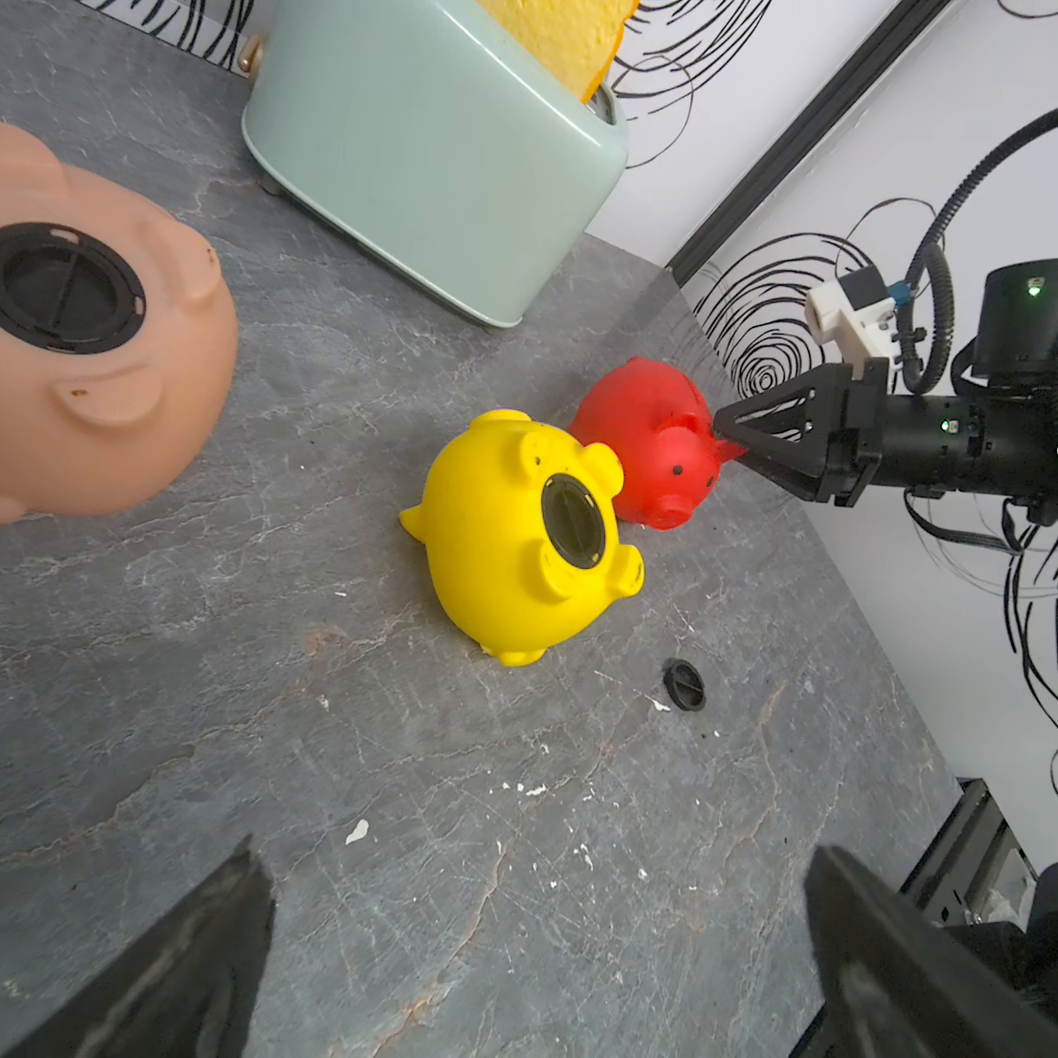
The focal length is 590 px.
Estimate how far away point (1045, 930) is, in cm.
36.0
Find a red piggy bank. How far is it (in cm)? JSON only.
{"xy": [643, 413], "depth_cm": 40.6}
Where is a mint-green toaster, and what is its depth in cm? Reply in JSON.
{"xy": [408, 122], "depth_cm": 36.4}
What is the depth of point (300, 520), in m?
0.305
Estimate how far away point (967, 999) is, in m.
0.063
